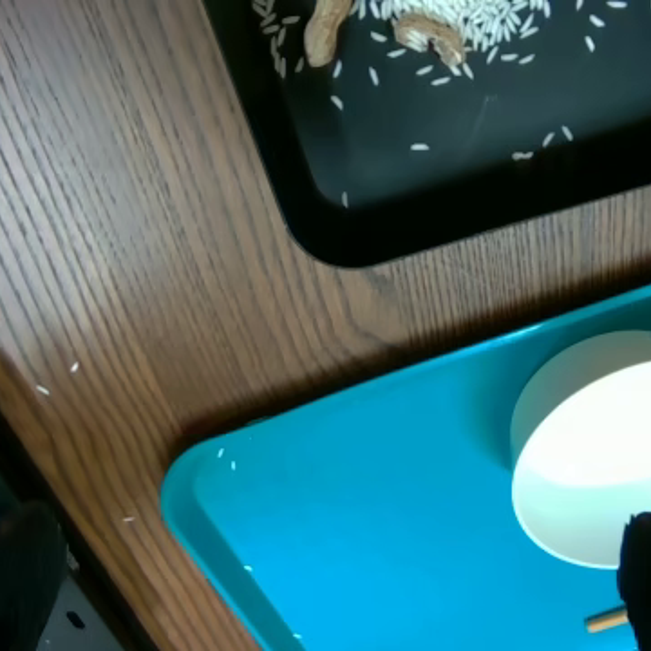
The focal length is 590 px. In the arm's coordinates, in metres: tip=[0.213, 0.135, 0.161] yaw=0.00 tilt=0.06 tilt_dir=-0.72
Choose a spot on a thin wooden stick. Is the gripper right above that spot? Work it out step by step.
Thin wooden stick: pixel (608, 621)
Going straight down, the gripper lands at: (325, 230)
Error right in the picture ≈ 0.181 m
Error up in the picture ≈ -0.269 m
Picture right, in the arm's axes = (cos(yaw), sin(yaw)) = (cos(0.00), sin(0.00)) = (1.000, 0.000)
Picture up, in the arm's axes = (-sin(yaw), cos(yaw)) = (0.000, 1.000)
Move = error right · picture right + error up · picture up = 0.181 · (1.000, 0.000) + (-0.269) · (0.000, 1.000) = (0.181, -0.269) m
Goal = tip + move = (0.213, 0.135) + (0.181, -0.269) = (0.394, -0.134) m
Length of the move = √(0.181² + (-0.269)²) = 0.324 m
Lined up (within 0.02 m)? 0.324 ≥ 0.02, so no
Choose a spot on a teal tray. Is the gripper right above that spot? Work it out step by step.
Teal tray: pixel (339, 516)
Going straight down, the gripper lands at: (325, 230)
Error right in the picture ≈ 0.007 m
Error up in the picture ≈ -0.176 m
Picture right, in the arm's axes = (cos(yaw), sin(yaw)) = (cos(0.00), sin(0.00)) = (1.000, 0.000)
Picture up, in the arm's axes = (-sin(yaw), cos(yaw)) = (0.000, 1.000)
Move = error right · picture right + error up · picture up = 0.007 · (1.000, 0.000) + (-0.176) · (0.000, 1.000) = (0.007, -0.176) m
Goal = tip + move = (0.213, 0.135) + (0.007, -0.176) = (0.220, -0.041) m
Length of the move = √(0.007² + (-0.176)²) = 0.176 m
Lined up (within 0.02 m)? 0.176 ≥ 0.02, so no
